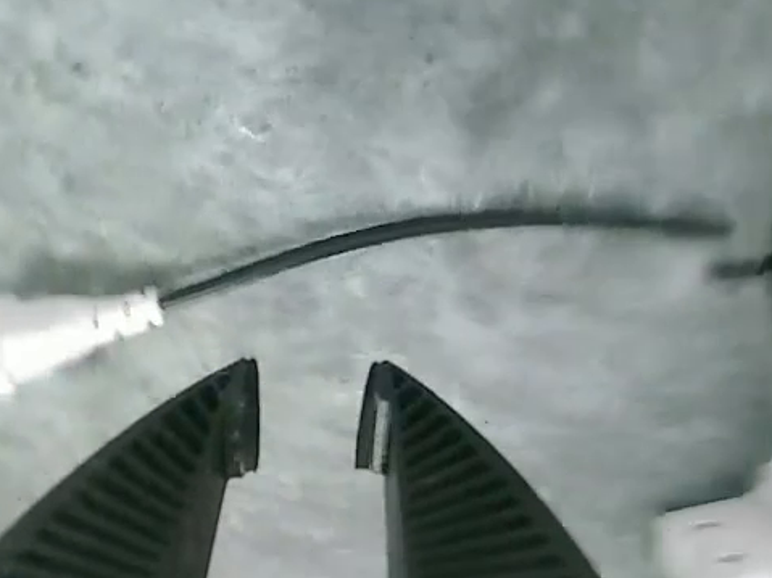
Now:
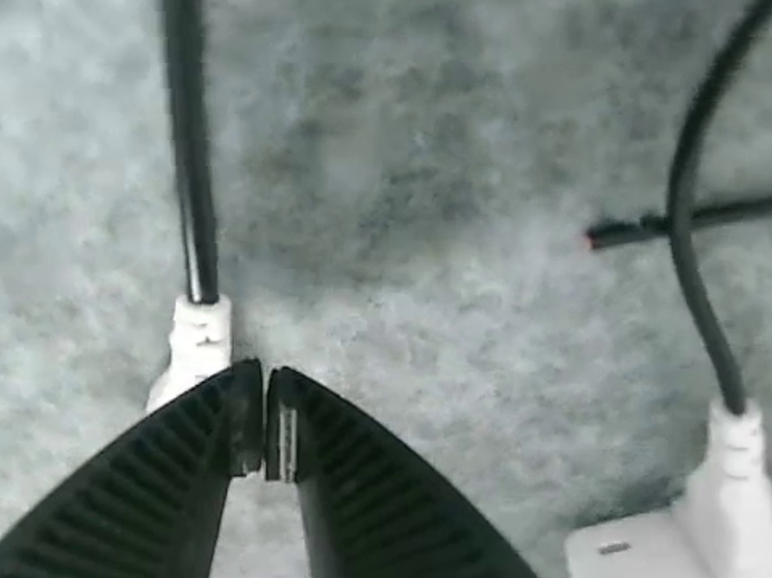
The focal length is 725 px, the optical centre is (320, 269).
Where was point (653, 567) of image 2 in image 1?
[743, 538]
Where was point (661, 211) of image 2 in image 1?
[767, 252]
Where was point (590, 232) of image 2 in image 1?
[714, 268]
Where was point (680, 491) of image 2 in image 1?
[765, 477]
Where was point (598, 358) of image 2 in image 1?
[708, 366]
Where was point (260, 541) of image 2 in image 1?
hidden
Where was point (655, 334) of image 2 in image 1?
[753, 347]
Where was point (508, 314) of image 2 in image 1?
[644, 329]
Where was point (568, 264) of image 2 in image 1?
[694, 291]
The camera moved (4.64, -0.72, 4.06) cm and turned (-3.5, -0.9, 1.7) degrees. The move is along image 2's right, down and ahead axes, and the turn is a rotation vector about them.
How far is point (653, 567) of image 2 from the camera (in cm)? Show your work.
Same point in image 1: (743, 538)
Lens distortion: small
Corrected for the turn = (743, 538) rotated by (3.5, 0.9, -1.7) degrees = (757, 478)
Disparity in x = 757 − 653 = 104 px
Pixels from centre = 757 − 320 = 437 px
Depth = (focal length × move right − pixels from centre × move ahead) / disparity = (725 × 4.64 − 437 × 4.06) / 104 = (3364 − 1774.22) / 104 = 1589.78 / 104 = 15.3 cm
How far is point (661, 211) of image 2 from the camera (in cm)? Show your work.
Same point in image 1: (767, 252)
Lens distortion: small
Corrected for the turn = (767, 252) rotated by (3.5, 0.9, -1.7) degrees = (783, 194)
Disparity in x = 783 − 661 = 122 px
Pixels from centre = 783 − 320 = 463 px
Depth = (focal length × move right − pixels from centre × move ahead) / disparity = (725 × 4.64 − 463 × 4.06) / 122 = (3364 − 1879.78) / 122 = 1484.22 / 122 = 12.2 cm
